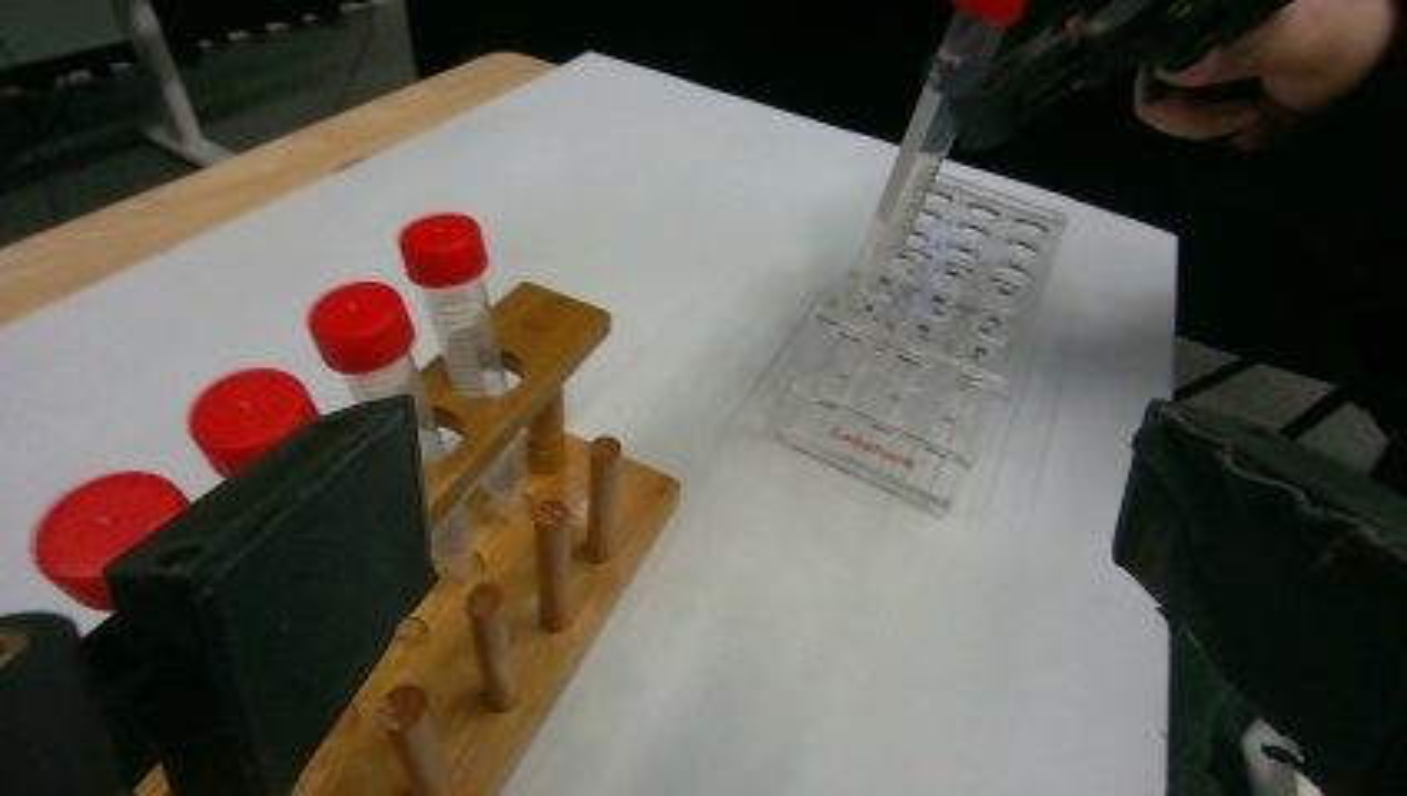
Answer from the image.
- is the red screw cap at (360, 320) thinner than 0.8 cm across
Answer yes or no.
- No.
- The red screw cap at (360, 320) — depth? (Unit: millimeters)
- 156 mm.
